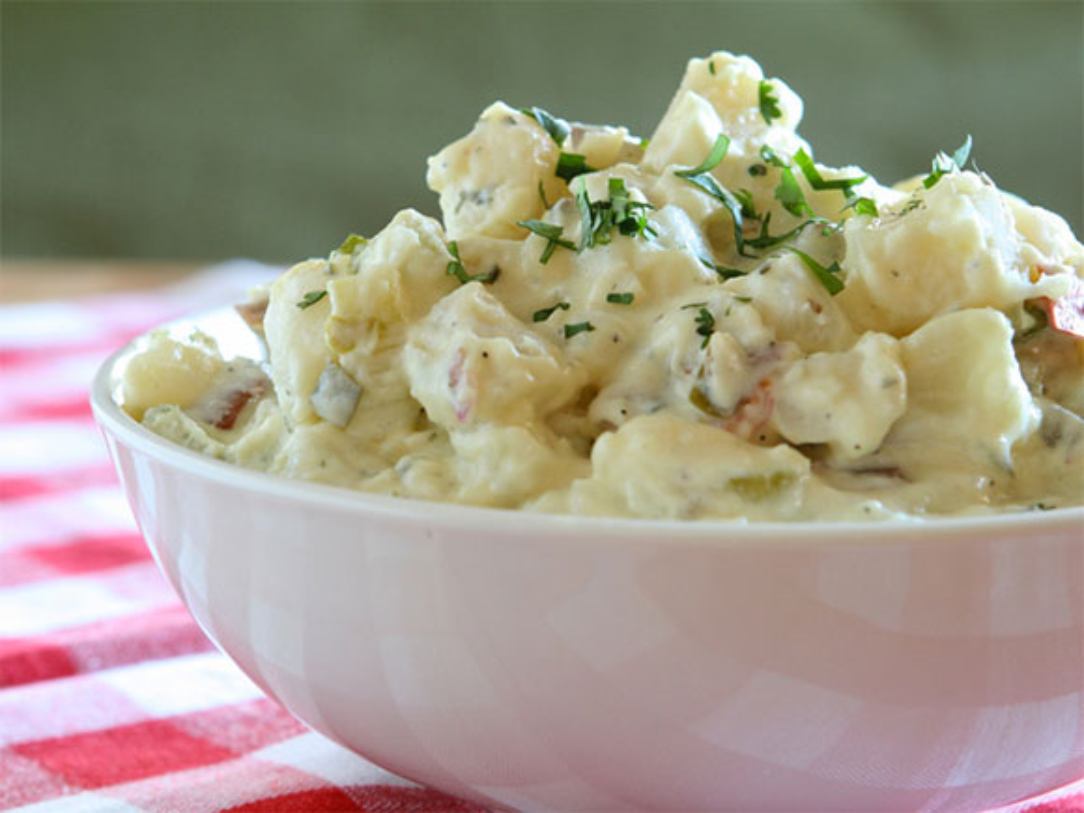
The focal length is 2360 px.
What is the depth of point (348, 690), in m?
0.41
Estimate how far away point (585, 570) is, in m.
0.38
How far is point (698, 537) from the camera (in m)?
0.37
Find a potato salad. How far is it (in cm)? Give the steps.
Pixel: (662, 329)
Edge pixels: (131, 367), (1081, 322)
Apparent size = sqrt((1081 - 131)^2 + (367 - 322)^2) = 951 px
Real size ≈ 17.5 cm
Distance from the camera = focal length * real size / apparent size = 2360 * 17.5 / 951 = 43.4 cm
